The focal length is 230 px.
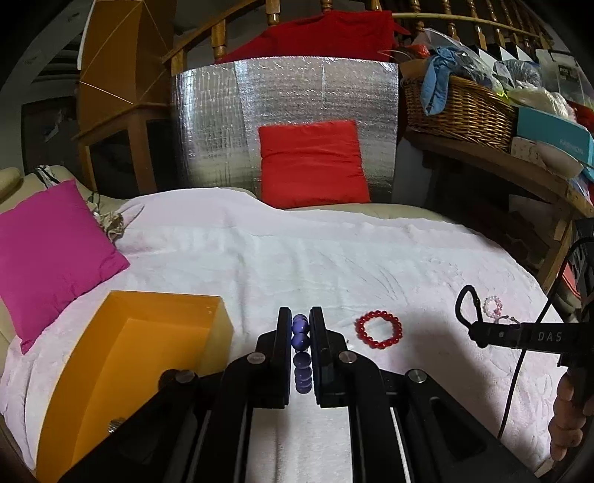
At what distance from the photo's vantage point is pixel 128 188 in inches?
29.70

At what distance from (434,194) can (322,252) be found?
36.19 inches

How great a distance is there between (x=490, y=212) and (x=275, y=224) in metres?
0.87

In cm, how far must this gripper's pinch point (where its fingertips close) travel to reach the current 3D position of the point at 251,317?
18.6

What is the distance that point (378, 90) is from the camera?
74.1 cm

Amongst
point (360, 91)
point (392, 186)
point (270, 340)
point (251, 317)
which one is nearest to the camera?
point (270, 340)

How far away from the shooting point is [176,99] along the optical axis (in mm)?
738

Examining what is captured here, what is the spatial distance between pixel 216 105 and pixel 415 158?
0.95m

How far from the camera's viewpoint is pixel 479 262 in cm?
38.3

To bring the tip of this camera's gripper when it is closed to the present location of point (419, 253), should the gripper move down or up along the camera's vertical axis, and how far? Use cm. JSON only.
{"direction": "up", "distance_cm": 4.0}

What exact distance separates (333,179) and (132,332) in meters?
0.75

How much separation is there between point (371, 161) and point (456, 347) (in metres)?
0.90

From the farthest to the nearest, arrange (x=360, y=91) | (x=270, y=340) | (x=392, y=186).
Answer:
(x=392, y=186) → (x=360, y=91) → (x=270, y=340)

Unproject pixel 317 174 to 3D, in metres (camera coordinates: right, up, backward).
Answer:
(0.078, 0.290, -0.783)

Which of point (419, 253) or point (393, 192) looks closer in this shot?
point (419, 253)

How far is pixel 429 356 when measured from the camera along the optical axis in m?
0.23

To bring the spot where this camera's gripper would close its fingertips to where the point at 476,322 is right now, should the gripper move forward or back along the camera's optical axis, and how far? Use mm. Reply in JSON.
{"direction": "forward", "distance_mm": 27}

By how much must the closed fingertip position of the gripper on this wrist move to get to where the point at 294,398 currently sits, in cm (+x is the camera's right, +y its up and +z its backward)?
(-0.1, -11.2, -7.2)

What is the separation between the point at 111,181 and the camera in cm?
72.5

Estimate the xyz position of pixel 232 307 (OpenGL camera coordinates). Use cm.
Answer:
(-9.4, -7.6, -31.9)

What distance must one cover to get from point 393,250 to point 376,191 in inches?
26.83

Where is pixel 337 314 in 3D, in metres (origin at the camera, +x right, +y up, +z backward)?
(0.056, -0.080, -0.299)

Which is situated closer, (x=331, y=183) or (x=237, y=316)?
(x=237, y=316)

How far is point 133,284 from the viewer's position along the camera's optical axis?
0.37m

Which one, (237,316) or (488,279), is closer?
(237,316)

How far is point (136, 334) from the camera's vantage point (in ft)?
0.87

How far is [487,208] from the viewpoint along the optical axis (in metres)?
0.69
